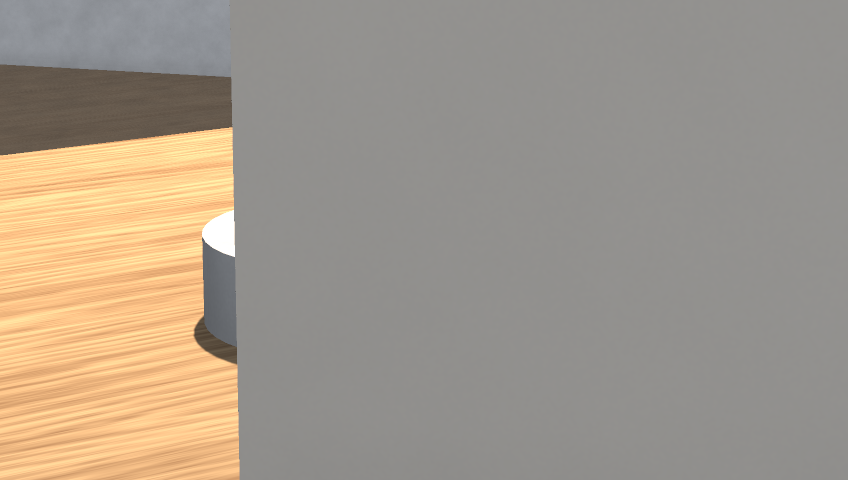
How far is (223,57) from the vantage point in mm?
4019

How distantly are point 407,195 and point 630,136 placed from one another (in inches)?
1.13

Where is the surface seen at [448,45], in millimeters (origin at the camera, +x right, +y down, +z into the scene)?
(3, -23, 223)

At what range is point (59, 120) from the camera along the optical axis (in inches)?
142.67

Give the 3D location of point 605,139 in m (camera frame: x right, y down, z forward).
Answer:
(0.021, -0.012, 0.222)

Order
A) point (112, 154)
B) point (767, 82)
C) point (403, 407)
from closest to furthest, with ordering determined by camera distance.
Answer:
point (767, 82), point (403, 407), point (112, 154)

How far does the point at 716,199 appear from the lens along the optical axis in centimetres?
22.0

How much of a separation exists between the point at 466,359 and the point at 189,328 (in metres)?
0.17

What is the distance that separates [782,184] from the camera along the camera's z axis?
217mm

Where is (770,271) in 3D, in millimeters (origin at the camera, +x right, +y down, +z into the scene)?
(41, 4, 221)

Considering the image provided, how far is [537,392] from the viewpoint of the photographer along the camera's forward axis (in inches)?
9.17

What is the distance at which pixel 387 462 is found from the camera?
0.791ft

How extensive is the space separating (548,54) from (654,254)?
0.089ft

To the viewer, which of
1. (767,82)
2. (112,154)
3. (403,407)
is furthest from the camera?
(112,154)

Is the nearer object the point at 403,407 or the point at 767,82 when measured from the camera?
the point at 767,82

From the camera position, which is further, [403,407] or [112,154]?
[112,154]

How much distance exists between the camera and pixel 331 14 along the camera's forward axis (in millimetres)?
226

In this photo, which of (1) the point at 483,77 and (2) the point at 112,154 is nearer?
(1) the point at 483,77

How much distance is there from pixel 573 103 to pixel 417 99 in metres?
0.02

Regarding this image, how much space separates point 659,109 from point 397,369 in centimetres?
4.8

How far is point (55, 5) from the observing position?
4.07 m

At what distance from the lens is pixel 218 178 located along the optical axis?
19.90 inches

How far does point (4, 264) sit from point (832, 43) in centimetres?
26.2
